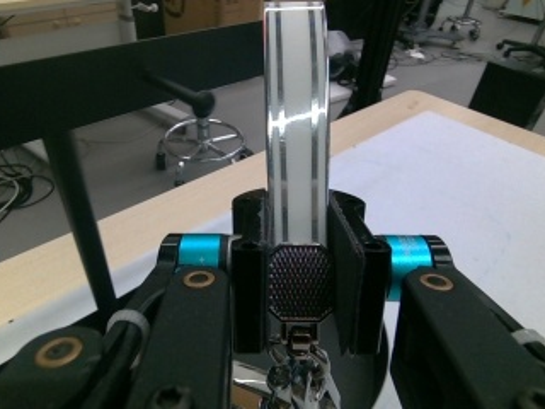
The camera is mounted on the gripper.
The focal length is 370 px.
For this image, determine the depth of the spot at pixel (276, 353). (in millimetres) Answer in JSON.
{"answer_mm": 89}
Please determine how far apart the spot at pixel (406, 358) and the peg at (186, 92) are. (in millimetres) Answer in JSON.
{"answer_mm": 101}
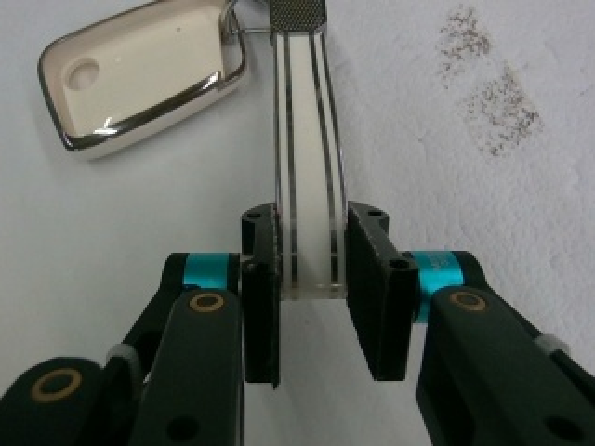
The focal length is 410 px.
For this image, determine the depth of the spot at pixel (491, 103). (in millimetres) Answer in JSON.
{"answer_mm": 138}
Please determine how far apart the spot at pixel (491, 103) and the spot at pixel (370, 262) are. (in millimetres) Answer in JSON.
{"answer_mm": 91}
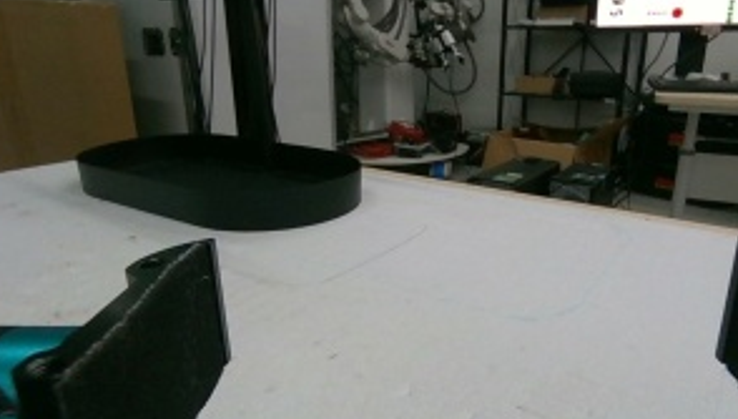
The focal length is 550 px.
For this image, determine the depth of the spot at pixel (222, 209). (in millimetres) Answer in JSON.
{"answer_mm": 403}
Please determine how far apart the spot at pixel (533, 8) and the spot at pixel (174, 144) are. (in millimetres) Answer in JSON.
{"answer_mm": 3003}
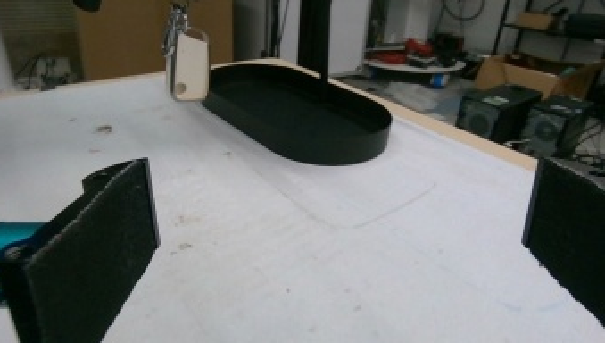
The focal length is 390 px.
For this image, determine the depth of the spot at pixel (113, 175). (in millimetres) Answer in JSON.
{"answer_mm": 74}
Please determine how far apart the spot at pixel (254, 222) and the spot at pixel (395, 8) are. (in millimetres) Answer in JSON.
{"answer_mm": 3064}
